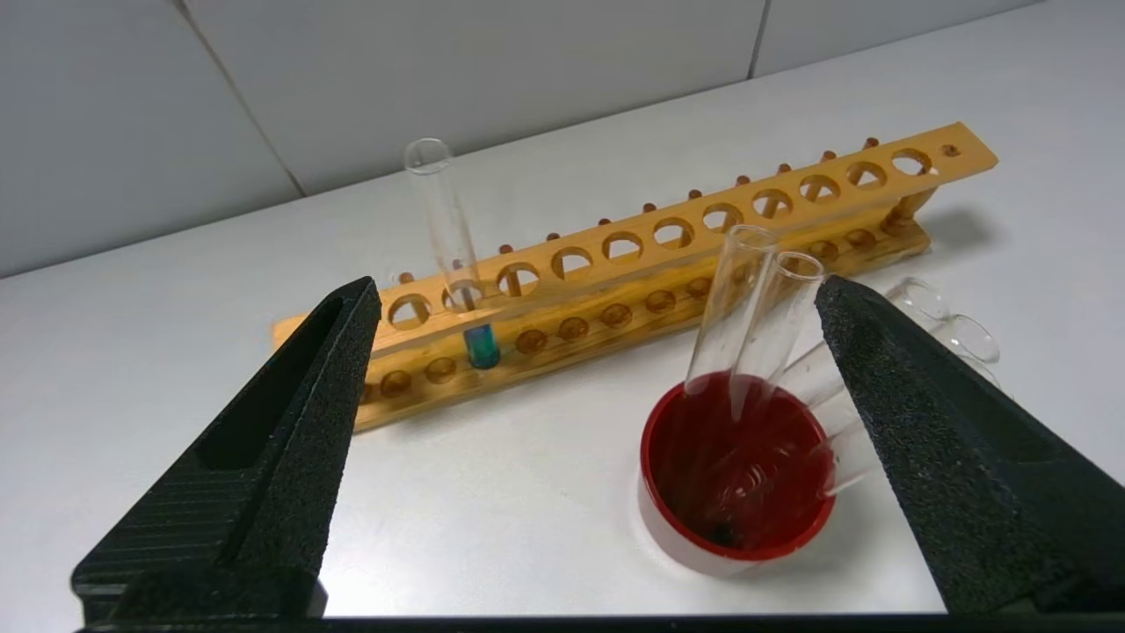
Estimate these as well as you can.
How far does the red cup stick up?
Its top is 93 mm up.

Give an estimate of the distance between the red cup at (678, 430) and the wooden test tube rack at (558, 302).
Looks like 137 mm.

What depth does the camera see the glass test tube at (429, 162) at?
Estimated at 219 mm.

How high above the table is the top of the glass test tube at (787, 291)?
It reaches 164 mm.

